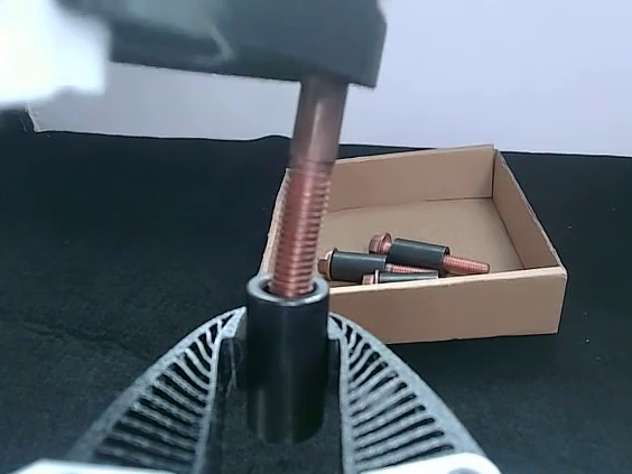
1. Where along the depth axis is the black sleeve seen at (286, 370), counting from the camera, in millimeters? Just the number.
114
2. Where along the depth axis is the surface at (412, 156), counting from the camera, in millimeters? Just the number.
378
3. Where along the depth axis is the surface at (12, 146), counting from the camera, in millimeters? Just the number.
636
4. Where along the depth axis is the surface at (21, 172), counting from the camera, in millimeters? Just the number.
561
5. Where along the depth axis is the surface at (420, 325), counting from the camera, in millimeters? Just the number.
268
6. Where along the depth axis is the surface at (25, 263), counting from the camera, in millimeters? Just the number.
399
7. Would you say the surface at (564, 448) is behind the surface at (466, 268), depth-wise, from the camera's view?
No.
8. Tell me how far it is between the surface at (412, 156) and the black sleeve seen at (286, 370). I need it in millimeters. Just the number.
290
